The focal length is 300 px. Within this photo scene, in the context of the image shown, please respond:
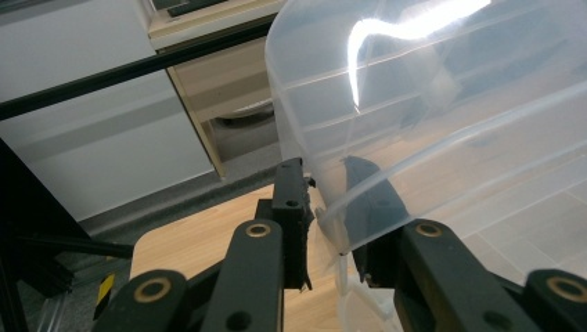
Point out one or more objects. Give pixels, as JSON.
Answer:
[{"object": "lid", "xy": [416, 125]}]

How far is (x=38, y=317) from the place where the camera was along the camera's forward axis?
1.098 m

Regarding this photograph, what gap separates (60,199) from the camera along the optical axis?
4.294 feet

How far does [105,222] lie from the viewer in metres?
1.418

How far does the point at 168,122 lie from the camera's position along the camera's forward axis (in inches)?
50.64

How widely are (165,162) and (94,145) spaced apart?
0.928 feet

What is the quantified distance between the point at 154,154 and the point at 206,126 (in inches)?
11.84

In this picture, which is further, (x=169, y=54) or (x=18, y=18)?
(x=18, y=18)

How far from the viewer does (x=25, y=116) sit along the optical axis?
111.1 centimetres

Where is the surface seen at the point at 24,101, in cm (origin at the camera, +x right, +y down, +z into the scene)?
(-74.5, -17.5, 82.5)

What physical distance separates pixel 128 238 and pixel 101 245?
17.4 cm

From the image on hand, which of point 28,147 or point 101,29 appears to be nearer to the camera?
point 101,29

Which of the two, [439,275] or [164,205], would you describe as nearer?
[439,275]

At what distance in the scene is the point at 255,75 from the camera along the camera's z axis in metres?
1.342

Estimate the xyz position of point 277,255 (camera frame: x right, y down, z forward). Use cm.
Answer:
(-0.3, 1.9, 6.4)

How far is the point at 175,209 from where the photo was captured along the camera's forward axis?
1.432m

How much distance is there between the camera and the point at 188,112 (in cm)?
130.5

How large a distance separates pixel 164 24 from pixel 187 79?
22.4 centimetres
